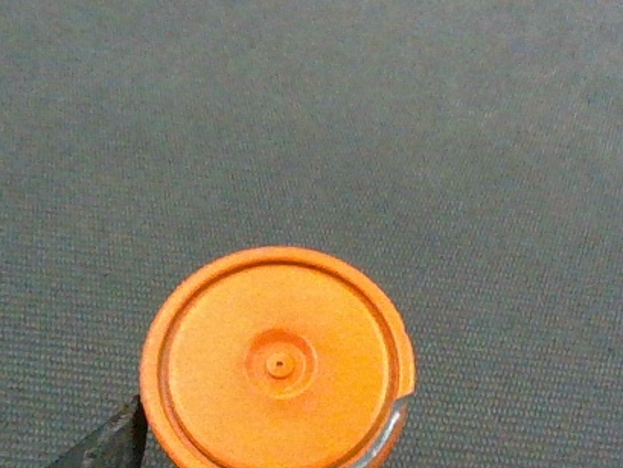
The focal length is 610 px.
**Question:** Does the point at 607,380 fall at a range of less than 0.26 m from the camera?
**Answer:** yep

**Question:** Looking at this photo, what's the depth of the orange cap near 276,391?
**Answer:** roughly 0.09 m

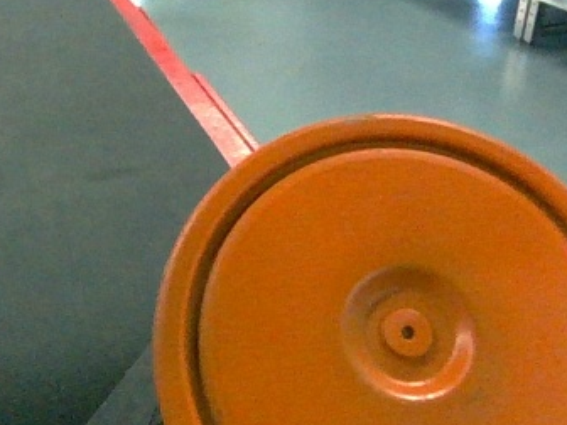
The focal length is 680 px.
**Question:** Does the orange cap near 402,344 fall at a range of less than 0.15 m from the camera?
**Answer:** yep

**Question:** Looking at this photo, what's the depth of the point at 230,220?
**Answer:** roughly 0.07 m

